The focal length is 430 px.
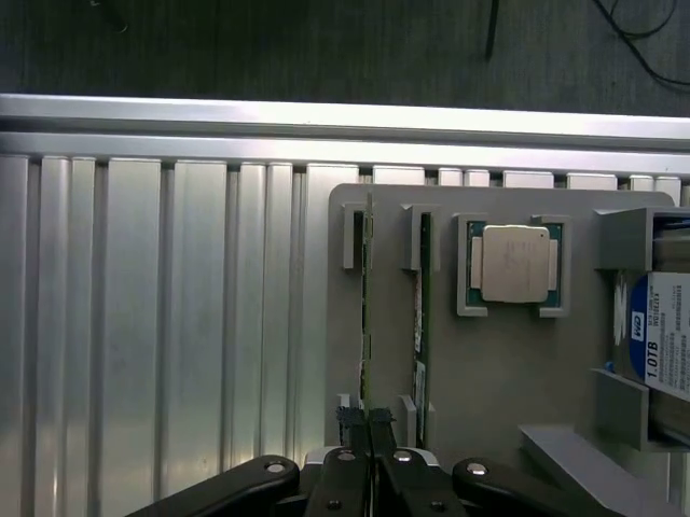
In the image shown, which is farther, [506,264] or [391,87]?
[391,87]

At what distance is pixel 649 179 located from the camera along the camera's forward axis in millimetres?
260

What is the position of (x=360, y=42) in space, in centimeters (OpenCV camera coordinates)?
(4.3, -57.7, 110.0)

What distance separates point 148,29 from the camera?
107.8 cm

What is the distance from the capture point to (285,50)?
1.09 meters

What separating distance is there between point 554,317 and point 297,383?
0.16 m

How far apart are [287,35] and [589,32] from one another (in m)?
0.81

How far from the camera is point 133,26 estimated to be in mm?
1076

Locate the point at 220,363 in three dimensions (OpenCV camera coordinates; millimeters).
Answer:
(-75, 60, 256)

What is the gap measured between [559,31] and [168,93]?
1.04 meters

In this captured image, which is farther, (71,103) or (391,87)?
(391,87)

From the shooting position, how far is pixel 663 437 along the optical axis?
21.3 centimetres

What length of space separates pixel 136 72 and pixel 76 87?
15.8 centimetres

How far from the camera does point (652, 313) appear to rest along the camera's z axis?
21.6 centimetres

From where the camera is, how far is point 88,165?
253mm

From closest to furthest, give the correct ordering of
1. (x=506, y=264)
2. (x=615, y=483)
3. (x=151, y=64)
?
(x=615, y=483) → (x=506, y=264) → (x=151, y=64)

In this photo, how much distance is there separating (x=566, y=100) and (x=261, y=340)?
3.865 ft

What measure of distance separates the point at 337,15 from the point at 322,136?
101.2 centimetres

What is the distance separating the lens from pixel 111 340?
254 mm

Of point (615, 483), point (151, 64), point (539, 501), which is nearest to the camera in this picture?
point (539, 501)

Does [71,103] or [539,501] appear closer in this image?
[539,501]

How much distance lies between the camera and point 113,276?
253mm

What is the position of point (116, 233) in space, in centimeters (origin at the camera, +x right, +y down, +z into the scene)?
(-13.6, -1.8, 25.3)
